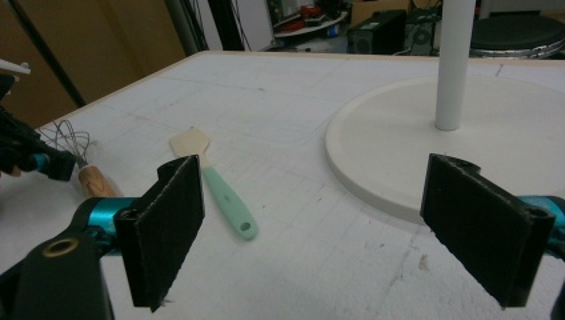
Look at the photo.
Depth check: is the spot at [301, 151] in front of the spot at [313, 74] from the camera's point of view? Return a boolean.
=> True
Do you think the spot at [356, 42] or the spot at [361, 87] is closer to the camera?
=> The spot at [361, 87]
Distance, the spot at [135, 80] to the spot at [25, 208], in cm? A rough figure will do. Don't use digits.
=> One hundred eighty-one centimetres
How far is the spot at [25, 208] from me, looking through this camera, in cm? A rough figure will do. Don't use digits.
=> Thirty-one centimetres
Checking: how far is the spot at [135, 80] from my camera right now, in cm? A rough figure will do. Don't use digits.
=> One hundred eighty-eight centimetres
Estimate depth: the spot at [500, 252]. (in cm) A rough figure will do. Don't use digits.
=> Seven centimetres
